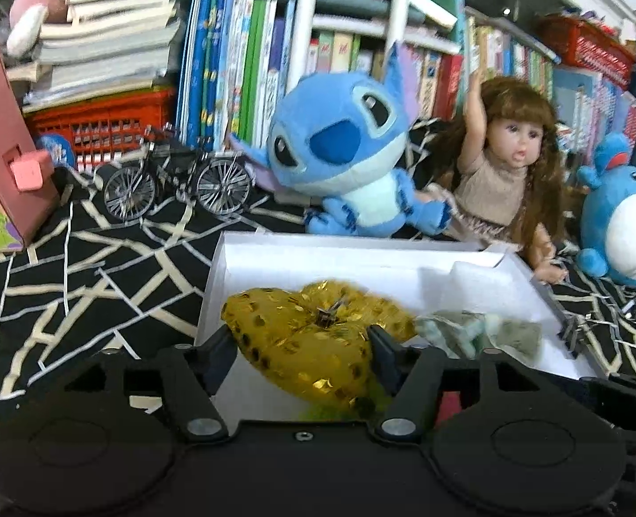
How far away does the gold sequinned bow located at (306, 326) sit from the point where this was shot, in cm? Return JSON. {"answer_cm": 13.9}
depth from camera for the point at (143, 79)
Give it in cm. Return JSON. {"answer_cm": 27.9}
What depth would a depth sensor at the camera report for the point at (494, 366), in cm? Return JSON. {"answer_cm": 8.2}
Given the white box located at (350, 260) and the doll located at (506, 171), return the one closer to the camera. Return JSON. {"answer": "white box"}
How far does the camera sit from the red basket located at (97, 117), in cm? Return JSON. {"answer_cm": 30.5}
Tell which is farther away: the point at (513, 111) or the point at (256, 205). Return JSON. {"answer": "point at (256, 205)"}
